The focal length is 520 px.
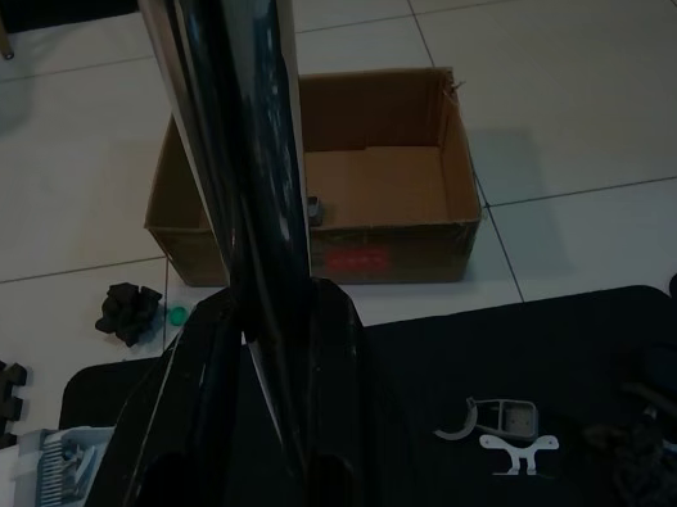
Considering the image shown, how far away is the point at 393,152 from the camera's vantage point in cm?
101.5

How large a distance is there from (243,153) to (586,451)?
822mm

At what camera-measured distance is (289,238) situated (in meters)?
0.083

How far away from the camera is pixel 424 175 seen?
0.981 metres

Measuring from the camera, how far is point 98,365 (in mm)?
849

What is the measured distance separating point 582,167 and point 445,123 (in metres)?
0.295

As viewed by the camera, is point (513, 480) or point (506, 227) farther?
point (506, 227)

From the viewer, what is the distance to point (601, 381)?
31.36 inches

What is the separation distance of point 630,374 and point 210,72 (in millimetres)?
891

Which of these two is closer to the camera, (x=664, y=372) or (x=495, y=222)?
(x=664, y=372)

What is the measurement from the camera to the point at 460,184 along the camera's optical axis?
0.827m

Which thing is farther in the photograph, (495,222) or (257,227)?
(495,222)

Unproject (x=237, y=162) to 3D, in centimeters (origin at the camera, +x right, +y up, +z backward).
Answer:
(-1.4, 1.3, -7.2)

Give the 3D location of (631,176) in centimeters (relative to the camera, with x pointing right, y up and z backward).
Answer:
(54.9, 14.4, -97.1)

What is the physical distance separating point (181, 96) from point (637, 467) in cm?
82.2

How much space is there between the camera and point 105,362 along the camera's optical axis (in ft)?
2.794

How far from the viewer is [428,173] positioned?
983 millimetres

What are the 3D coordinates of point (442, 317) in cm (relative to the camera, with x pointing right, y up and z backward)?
(17.1, -10.7, -85.2)

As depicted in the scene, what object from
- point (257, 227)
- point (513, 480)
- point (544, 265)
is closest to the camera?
point (257, 227)

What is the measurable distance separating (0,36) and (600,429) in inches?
59.95

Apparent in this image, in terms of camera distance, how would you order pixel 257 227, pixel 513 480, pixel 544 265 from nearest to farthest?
1. pixel 257 227
2. pixel 513 480
3. pixel 544 265

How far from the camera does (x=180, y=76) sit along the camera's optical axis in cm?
6.6

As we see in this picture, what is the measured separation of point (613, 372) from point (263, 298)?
33.56 inches
